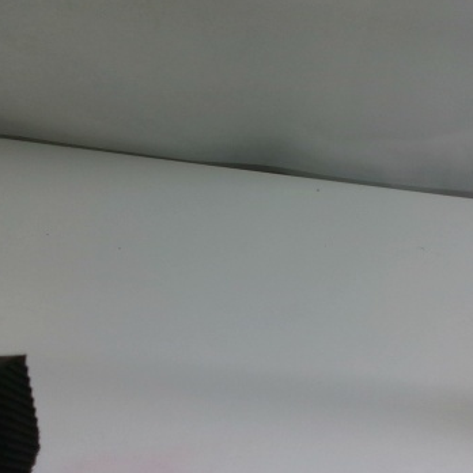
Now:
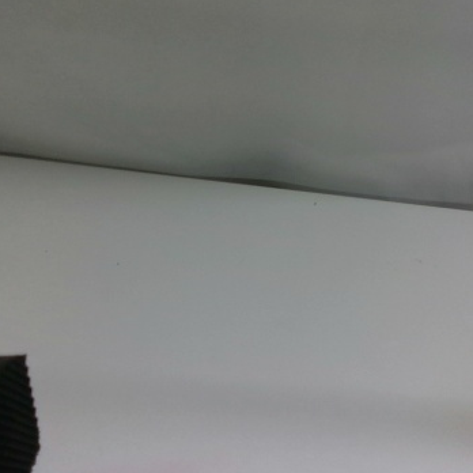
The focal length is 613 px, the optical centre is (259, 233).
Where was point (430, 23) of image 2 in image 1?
[437, 8]
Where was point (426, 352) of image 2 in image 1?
[428, 340]
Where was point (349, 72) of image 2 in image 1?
[355, 57]
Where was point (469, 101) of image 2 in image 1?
out of view
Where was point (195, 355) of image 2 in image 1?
[196, 341]
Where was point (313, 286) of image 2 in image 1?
[315, 272]
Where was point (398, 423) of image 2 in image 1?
[400, 410]
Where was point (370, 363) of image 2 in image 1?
[372, 350]
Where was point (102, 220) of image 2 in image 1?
[104, 205]
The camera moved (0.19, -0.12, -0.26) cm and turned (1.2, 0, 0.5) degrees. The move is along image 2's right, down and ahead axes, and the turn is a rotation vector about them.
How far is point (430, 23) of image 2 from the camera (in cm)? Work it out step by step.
Same point in image 1: (437, 8)
Lens distortion: small
Corrected for the turn = (437, 8) rotated by (-1.2, 0, -0.5) degrees = (434, 21)
Shift in x = 434 - 430 = 4 px, too small to triangulate
Depth by eye ≈ 42.1 cm
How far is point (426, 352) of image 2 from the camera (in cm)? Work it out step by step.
Same point in image 1: (428, 340)
Lens distortion: small
Corrected for the turn = (428, 340) rotated by (-1.2, 0, -0.5) degrees = (430, 352)
Shift in x = 430 - 426 = 4 px, too small to triangulate
Depth by eye ≈ 41.0 cm
